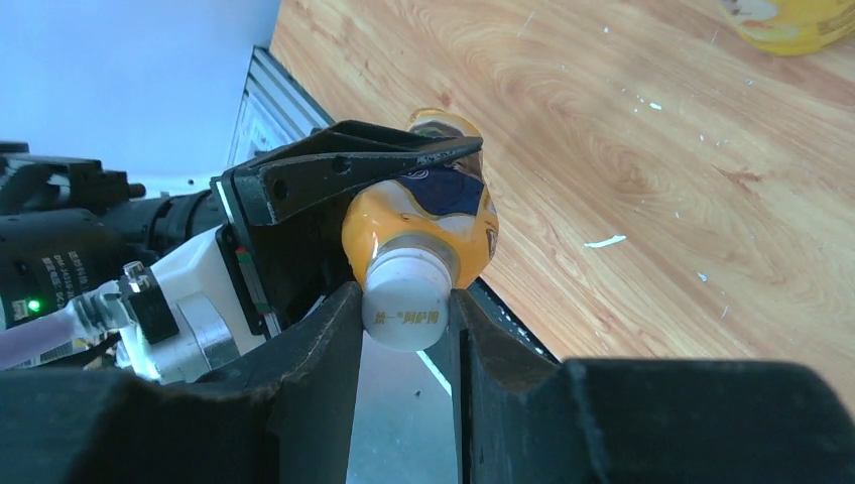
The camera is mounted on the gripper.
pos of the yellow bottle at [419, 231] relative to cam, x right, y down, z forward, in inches (0.0, -0.1, 6.4)
